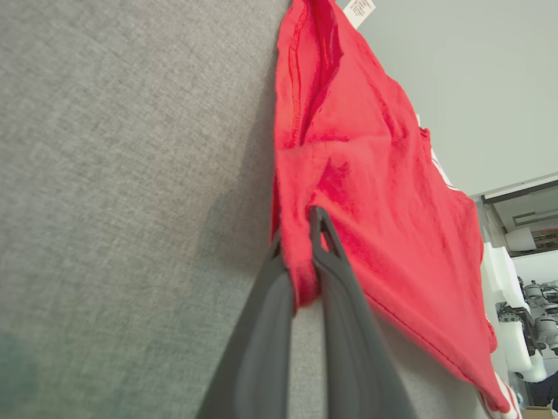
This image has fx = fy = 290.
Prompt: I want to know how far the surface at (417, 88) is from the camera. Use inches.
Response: 28.8 in

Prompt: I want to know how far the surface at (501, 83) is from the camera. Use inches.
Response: 26.8 in

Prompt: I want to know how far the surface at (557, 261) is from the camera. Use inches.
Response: 107.8 in

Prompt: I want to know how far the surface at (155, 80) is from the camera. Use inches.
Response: 4.5 in

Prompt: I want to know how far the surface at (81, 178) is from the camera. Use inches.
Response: 3.5 in

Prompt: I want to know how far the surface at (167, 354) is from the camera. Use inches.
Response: 3.9 in

